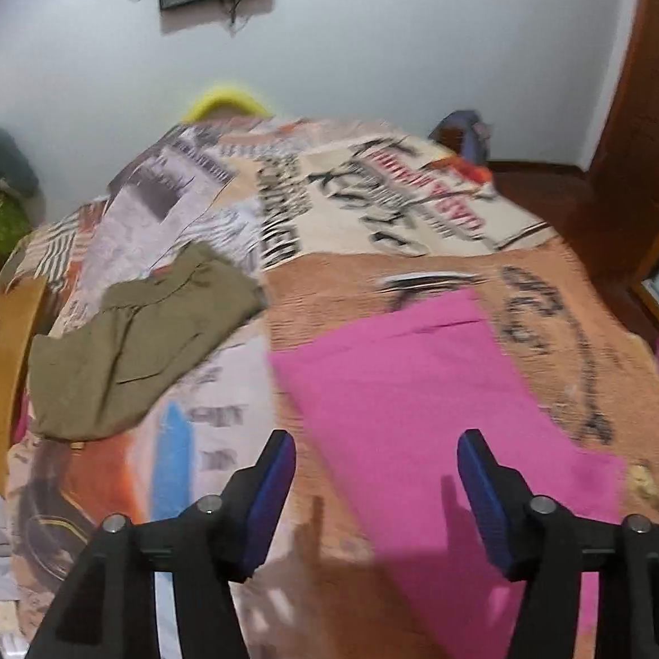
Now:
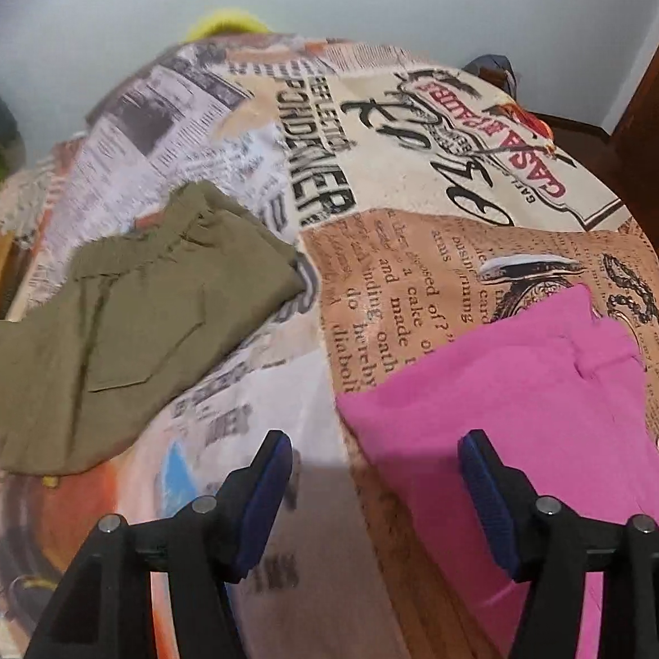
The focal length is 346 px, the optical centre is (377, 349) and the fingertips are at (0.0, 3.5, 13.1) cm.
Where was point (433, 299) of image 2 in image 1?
[339, 304]
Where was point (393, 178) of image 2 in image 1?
[331, 232]
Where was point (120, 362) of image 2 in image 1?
[141, 362]
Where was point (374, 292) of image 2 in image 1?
[300, 301]
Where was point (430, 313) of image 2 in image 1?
[336, 312]
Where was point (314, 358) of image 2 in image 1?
[259, 339]
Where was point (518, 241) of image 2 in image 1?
[425, 265]
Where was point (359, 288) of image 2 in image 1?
[291, 300]
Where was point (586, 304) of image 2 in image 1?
[468, 301]
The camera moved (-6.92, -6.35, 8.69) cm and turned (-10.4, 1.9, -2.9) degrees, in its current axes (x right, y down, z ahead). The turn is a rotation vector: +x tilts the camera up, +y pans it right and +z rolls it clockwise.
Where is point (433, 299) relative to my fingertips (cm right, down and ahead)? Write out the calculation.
In image 1: (339, 304)
Lens distortion: small
Corrected for the turn = (339, 304) rotated by (10.4, -1.9, 2.9) degrees = (330, 235)
Parallax in x = 330 − 433 = -103 px
Pixels from centre = 330 − 377 = -47 px
Depth = (focal length × move right − pixels from centre × move ahead) / parallax = (346 × (-6.92) − (-47) × 8.69) / (-103) = (-2394.32 − (-408.43)) / (-103) = -1985.89 / (-103) = 19.3 cm
Right of the camera = (x − centre x) × depth / focal length = (433 − 377) × 19.3 / 346 = 3.1 cm
Down from the camera = (y − centre y) × depth / focal length = (299 − 349) × 19.3 / 346 = -2.8 cm
Offset = (right, down, depth) − fingertips = (3.1, -2.8, 19.3) − (0.0, 3.5, 13.1) = (3.1, -6.3, 6.2) cm
Would the fingertips close on that exact spot? no
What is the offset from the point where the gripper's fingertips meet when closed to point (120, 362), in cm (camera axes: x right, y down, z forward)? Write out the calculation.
In image 1: (141, 362)
Lens distortion: large, but it has little effect on this depth
Corrected for the turn = (141, 362) rotated by (10.4, -1.9, 2.9) degrees = (122, 286)
Parallax in y = 286 − 362 = -76 px
Pixels from centre = 286 − 349 = -63 px
Depth = (focal length × move down − pixels from centre × move ahead) / parallax = (346 × (-6.35) − (-63) × 8.69) / (-76) = (-2197.1 − (-547.47)) / (-76) = -1649.63 / (-76) = 21.7 cm
Right of the camera ≈ -20.2 cm
Down from the camera ≈ 1.0 cm
Offset = (right, down, depth) − fingertips = (-20.2, 1.0, 21.7) − (0.0, 3.5, 13.1) = (-20.2, -2.5, 8.6) cm
Would the fingertips close on that exact spot? no
